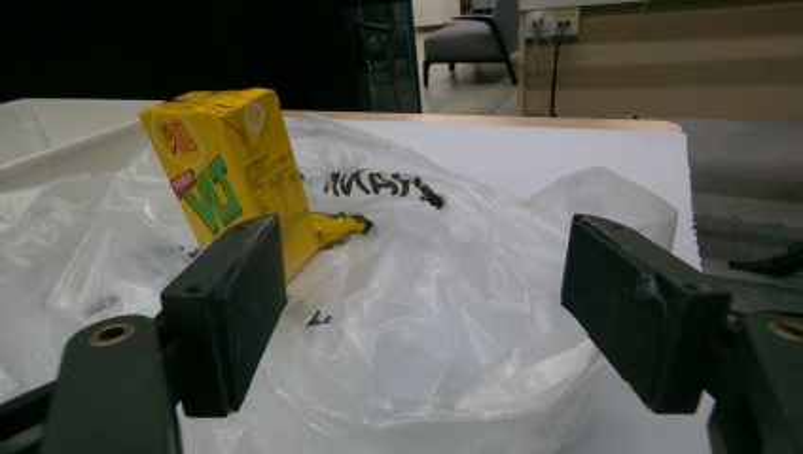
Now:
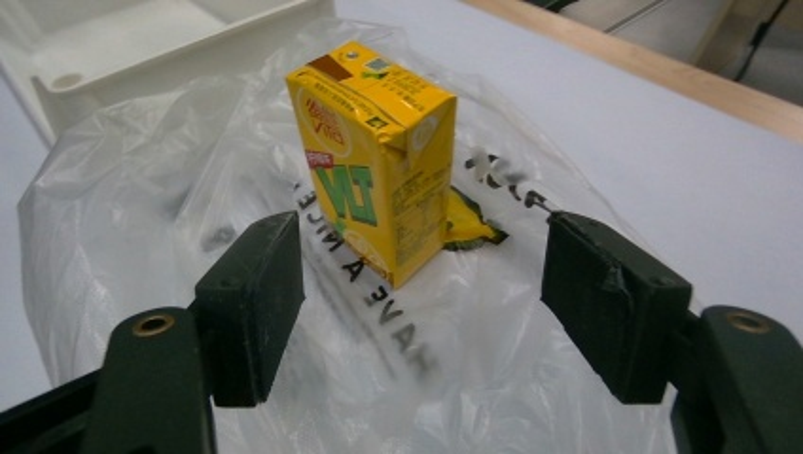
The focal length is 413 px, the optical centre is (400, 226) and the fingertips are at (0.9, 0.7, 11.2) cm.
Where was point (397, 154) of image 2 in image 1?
[236, 132]
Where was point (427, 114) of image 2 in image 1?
[252, 100]
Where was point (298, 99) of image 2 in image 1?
[152, 129]
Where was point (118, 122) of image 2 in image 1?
out of view
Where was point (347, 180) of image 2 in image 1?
[209, 185]
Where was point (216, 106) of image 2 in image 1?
[85, 198]
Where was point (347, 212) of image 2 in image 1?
[219, 222]
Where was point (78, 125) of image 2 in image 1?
out of view
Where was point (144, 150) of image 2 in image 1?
[11, 234]
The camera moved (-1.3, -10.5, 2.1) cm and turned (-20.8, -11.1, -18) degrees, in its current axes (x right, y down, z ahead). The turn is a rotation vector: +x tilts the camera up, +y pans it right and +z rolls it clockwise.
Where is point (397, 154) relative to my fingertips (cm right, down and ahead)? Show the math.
Match in image 1: (236, 132)
Lens distortion: small
With the camera's turn undone = (236, 132) rotated by (20.8, 11.1, 18) degrees = (368, -79)
Disparity in y = -79 - 154 = -233 px
Pixels from centre = -79 - 226 = -305 px
Depth = (focal length × move down - pixels from centre × move ahead) / disparity = (413 × (-10.5) - (-305) × 2.1) / (-233) = (-4336.5 - (-640.5)) / (-233) = -3696 / (-233) = 15.9 cm
Right of the camera = (x - centre x) × depth / focal length = (397 - 400) × 15.9 / 413 = -0.1 cm
Down from the camera = (y - centre y) × depth / focal length = (154 - 226) × 15.9 / 413 = -2.8 cm
Offset = (right, down, depth) - fingertips = (-0.1, -2.8, 15.9) - (0.9, 0.7, 11.2) = (-1.0, -3.5, 4.7) cm
Is that point where the fingertips would close? no
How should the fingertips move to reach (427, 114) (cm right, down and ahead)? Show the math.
Match in image 1: (252, 100)
Lens distortion: small
With the camera's turn undone = (252, 100) rotated by (20.8, 11.1, 18) degrees = (394, -119)
Disparity in y = -119 - 114 = -233 px
Pixels from centre = -119 - 226 = -345 px
Depth = (focal length × move down - pixels from centre × move ahead) / disparity = (413 × (-10.5) - (-345) × 2.1) / (-233) = (-4336.5 - (-724.5)) / (-233) = -3612 / (-233) = 15.5 cm
Right of the camera = (x - centre x) × depth / focal length = (427 - 400) × 15.5 / 413 = 1.0 cm
Down from the camera = (y - centre y) × depth / focal length = (114 - 226) × 15.5 / 413 = -4.2 cm
Offset = (right, down, depth) - fingertips = (1.0, -4.2, 15.5) - (0.9, 0.7, 11.2) = (0.1, -4.9, 4.3) cm
Is that point where the fingertips would close? no
